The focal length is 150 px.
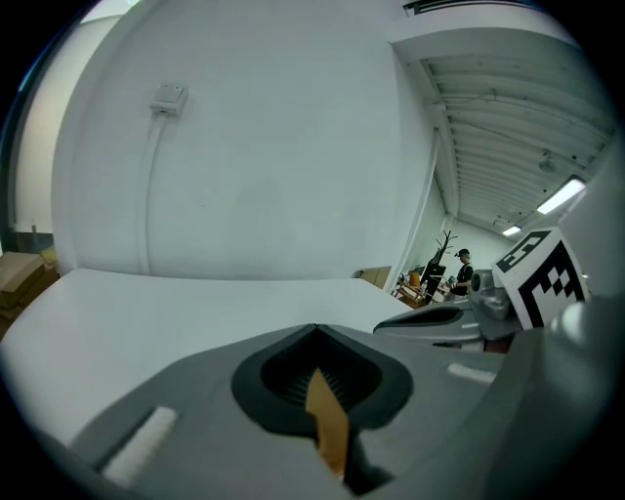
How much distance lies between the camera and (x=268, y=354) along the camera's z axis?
2.39 inches

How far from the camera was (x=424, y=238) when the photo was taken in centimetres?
229.0

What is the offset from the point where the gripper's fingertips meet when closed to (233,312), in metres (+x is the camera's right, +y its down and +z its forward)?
(-0.191, 0.086, 0.187)

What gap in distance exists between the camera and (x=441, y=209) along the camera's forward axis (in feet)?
8.590

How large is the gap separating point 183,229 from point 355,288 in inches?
24.68

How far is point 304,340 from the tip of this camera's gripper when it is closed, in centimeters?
2.7

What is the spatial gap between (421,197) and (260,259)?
1.571m

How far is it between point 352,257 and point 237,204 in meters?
0.653

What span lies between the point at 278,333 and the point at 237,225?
420mm

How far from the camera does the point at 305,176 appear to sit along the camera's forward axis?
0.491 metres

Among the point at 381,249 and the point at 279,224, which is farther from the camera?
the point at 381,249

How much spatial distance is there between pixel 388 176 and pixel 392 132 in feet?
0.896

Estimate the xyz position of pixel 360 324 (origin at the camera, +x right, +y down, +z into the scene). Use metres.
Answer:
(0.128, 0.201, 0.370)

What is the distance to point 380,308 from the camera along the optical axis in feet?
1.538

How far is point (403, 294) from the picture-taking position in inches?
61.74

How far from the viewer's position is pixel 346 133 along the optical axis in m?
0.509

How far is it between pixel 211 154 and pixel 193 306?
15.20 inches

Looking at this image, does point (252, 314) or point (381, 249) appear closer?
point (252, 314)

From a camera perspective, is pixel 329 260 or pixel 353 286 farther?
pixel 329 260

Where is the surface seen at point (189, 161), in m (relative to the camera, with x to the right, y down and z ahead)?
(-0.324, -0.236, 0.279)

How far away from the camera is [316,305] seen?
1.361ft

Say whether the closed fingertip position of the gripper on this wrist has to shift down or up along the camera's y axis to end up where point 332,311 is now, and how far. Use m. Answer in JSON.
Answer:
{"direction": "down", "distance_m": 0.118}

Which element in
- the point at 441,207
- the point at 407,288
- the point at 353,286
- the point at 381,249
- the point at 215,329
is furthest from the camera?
the point at 441,207

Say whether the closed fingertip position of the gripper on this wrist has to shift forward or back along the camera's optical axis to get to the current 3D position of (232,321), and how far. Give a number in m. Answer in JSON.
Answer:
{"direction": "forward", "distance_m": 0.163}

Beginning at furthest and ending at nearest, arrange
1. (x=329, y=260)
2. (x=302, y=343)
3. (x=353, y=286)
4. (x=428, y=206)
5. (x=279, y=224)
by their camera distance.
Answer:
(x=428, y=206), (x=329, y=260), (x=353, y=286), (x=279, y=224), (x=302, y=343)

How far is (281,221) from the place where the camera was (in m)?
0.505

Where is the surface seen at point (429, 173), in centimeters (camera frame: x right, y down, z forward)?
(117.1, -80.2, 116.8)
